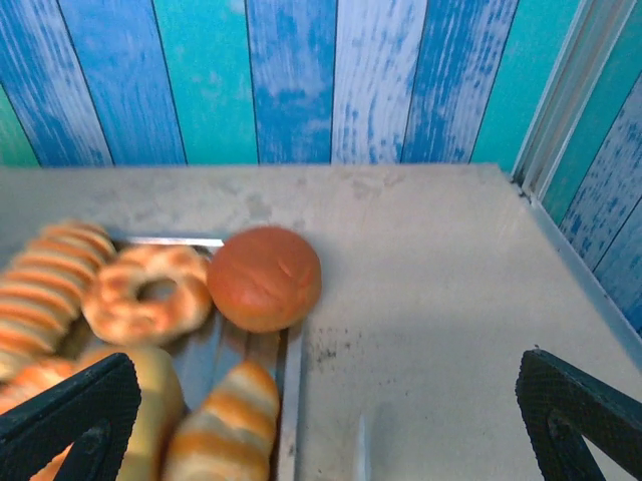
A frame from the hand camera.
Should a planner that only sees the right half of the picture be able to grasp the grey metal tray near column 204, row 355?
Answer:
no
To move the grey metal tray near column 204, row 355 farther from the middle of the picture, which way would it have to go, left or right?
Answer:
left
